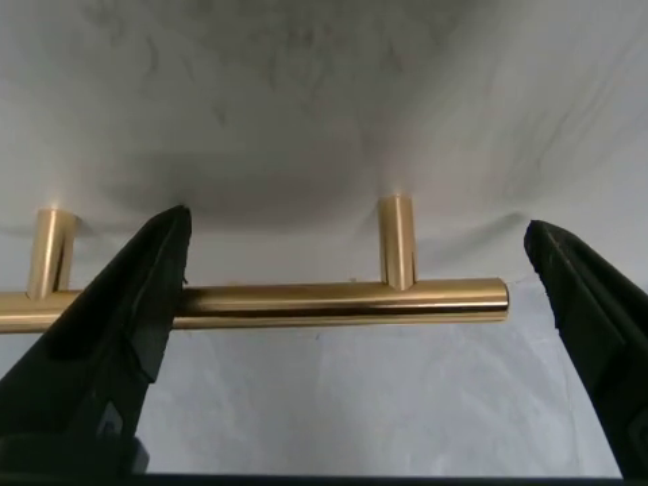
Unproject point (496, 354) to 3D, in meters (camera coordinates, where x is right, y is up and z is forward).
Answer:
(0.195, -0.127, 0.500)

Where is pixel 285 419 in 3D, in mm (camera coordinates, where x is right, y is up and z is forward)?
(-43, -198, 498)

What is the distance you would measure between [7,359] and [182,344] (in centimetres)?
21.3

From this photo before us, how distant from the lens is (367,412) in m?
0.494

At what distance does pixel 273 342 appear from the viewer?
0.514 metres

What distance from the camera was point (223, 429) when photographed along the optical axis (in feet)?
1.639

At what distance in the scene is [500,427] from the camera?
0.486 meters

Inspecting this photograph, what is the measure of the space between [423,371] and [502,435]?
10.9 cm

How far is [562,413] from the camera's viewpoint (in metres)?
0.486

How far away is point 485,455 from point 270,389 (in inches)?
9.74

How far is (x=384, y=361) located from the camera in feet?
1.652

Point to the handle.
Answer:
(305, 304)

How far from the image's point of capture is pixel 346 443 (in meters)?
0.490

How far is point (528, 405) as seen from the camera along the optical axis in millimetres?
488

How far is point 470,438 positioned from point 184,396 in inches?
12.78
